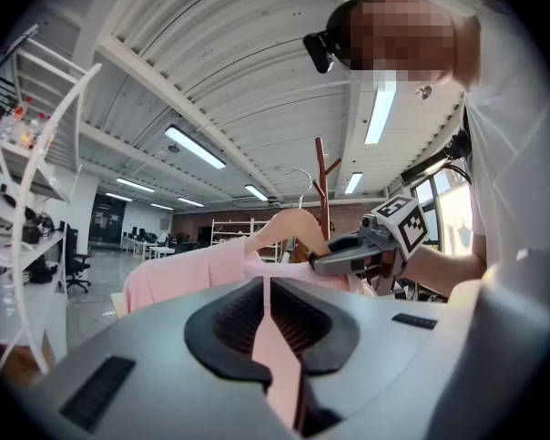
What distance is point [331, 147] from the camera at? around 7.6 feet
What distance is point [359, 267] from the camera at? around 0.6 feet
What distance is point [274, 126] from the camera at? around 6.0 feet
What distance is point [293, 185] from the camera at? around 13.6 feet
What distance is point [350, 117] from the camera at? around 4.8 feet
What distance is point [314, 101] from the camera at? around 4.5 feet
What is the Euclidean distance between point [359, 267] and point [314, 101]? around 6.6 feet
